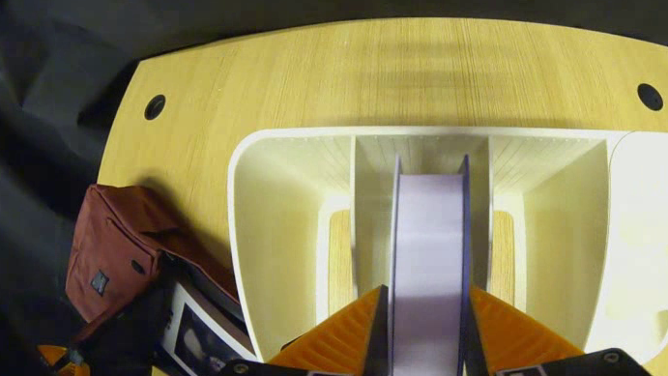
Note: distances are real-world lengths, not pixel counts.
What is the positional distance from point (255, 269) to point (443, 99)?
30.2 centimetres

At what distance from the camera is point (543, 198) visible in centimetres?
23.7

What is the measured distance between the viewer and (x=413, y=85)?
368mm

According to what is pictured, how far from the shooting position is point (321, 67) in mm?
410

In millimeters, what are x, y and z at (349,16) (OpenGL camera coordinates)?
(8, 285, -400)

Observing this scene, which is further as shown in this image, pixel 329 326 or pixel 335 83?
pixel 335 83

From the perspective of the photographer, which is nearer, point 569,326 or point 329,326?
point 329,326

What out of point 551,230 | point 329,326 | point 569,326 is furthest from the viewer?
point 551,230

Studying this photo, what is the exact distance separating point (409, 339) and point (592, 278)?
5.19 inches

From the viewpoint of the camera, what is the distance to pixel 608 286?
129 millimetres

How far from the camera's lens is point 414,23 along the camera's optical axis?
387 mm

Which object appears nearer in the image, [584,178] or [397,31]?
[584,178]

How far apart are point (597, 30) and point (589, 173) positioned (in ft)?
1.295

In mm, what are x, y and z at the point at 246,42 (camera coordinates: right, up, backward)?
(-161, 267, -458)

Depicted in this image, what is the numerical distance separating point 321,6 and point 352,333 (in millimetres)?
438

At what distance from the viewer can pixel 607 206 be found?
13.5 centimetres

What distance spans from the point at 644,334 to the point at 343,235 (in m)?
0.327

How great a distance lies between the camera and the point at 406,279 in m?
0.141

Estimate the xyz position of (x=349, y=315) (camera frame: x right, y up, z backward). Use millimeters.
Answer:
(4, -64, -128)

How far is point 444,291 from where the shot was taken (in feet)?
0.442

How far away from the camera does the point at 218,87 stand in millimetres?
454

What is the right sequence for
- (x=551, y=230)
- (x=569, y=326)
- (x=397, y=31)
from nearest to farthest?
(x=569, y=326) → (x=551, y=230) → (x=397, y=31)

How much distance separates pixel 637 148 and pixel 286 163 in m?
0.257
